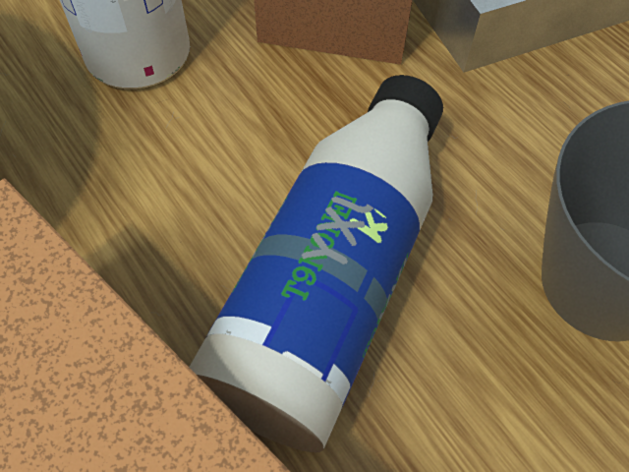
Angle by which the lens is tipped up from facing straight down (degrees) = 30 degrees
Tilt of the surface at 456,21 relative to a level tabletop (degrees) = 90 degrees
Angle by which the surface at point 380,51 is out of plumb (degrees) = 0 degrees
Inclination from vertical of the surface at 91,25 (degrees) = 0 degrees
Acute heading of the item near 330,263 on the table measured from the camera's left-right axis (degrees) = 65 degrees
